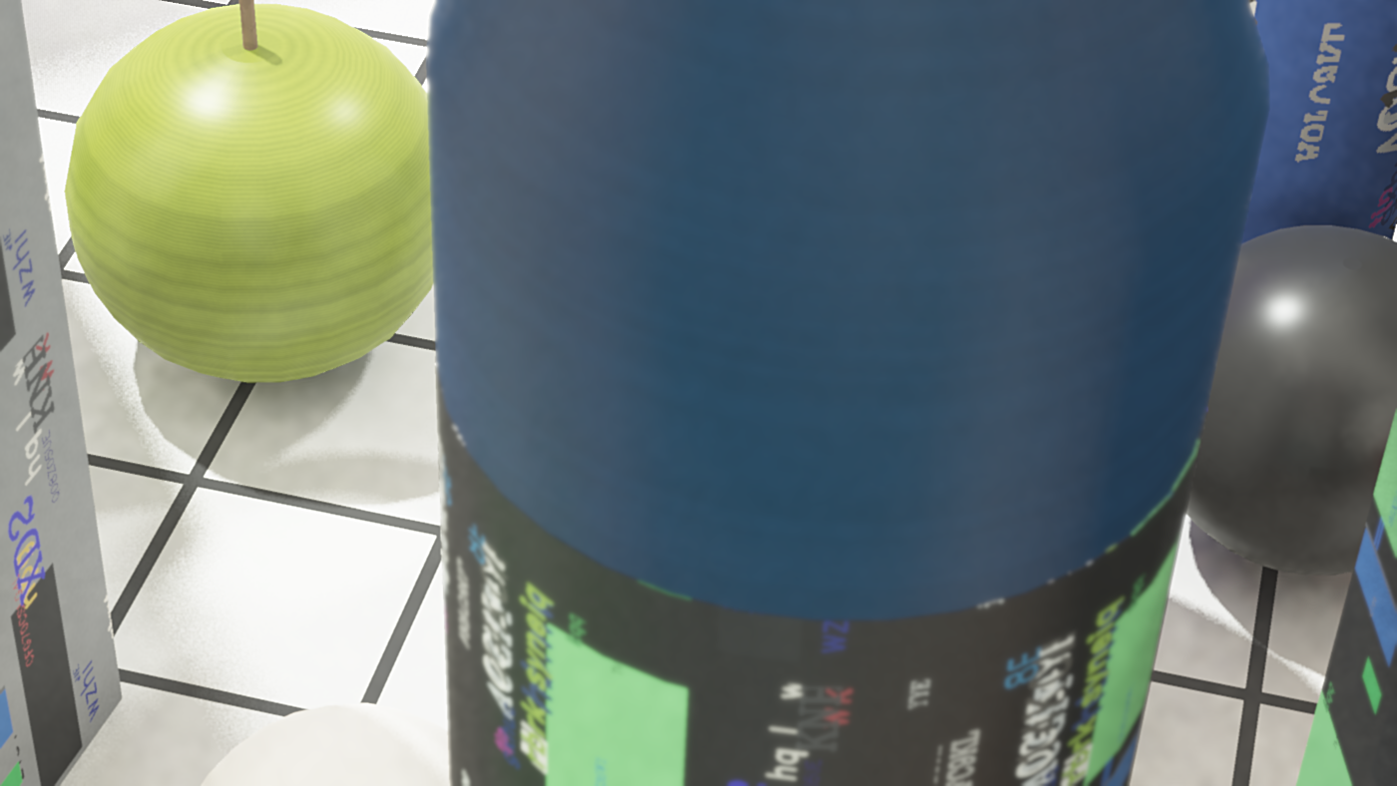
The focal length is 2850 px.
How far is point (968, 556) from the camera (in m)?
0.250
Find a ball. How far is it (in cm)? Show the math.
Position in the image: (1300, 399)
Endpoints: (1268, 567), (1339, 226)
Apparent size = √((1339 - 1268)² + (567 - 226)²) = 348 px
True size ≈ 5.5 cm
Distance from the camera = focal length · true size / apparent size = 2850 · 5.5 / 348 = 45.0 cm
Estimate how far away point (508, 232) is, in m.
0.242
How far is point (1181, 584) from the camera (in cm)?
47.0
